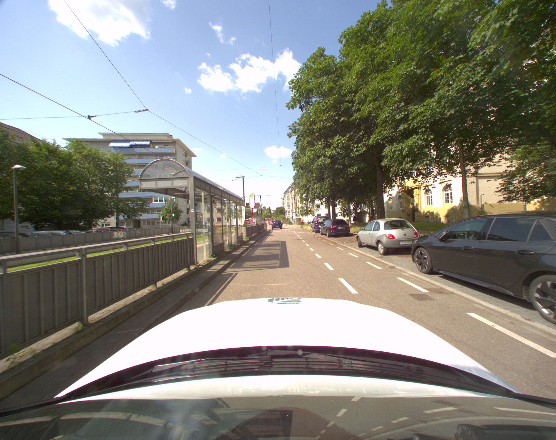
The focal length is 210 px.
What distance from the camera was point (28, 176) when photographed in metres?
20.1

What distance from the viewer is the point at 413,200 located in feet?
107

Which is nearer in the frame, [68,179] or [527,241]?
[527,241]

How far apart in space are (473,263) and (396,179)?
47.5 ft

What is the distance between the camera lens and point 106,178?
96.3 ft

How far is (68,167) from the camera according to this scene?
24.0 metres

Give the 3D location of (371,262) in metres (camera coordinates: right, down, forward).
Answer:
(3.15, 1.50, 7.33)

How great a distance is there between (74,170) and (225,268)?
99.1 ft

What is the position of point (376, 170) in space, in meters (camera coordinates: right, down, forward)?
(7.59, -3.84, 16.65)

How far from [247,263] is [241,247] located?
371cm

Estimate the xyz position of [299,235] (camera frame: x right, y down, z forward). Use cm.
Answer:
(173, 160, 2011)

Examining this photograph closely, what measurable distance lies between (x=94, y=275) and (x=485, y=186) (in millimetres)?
32266

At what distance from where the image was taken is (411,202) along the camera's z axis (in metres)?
32.7

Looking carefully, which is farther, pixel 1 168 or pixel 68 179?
pixel 68 179

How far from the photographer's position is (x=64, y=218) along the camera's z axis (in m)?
23.2

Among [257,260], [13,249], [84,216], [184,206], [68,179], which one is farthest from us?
[184,206]

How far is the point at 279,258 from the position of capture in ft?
27.2

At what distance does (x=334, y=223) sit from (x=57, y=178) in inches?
1379

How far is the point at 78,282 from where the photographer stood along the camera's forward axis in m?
2.55

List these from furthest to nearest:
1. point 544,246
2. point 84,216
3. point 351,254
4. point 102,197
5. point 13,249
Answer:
point 102,197 > point 84,216 > point 13,249 > point 351,254 > point 544,246

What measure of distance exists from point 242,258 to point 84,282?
585cm

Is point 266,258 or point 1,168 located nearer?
point 266,258

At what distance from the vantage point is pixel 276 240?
15.4 meters
